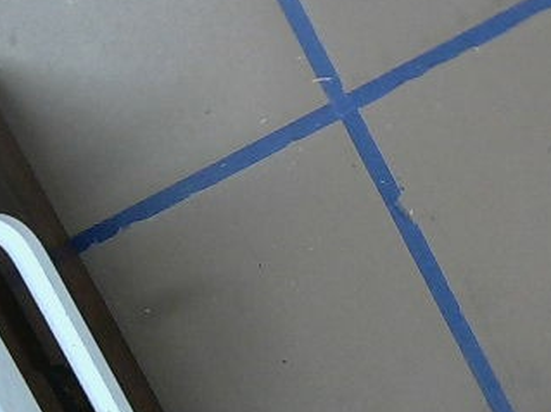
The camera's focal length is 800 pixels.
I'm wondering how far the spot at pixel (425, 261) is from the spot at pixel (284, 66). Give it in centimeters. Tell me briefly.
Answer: Close to 12.5cm.
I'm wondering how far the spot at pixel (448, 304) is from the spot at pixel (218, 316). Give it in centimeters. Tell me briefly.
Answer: Close to 12.1cm.
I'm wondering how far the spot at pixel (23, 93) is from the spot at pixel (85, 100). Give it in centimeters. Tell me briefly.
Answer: Close to 3.3cm.
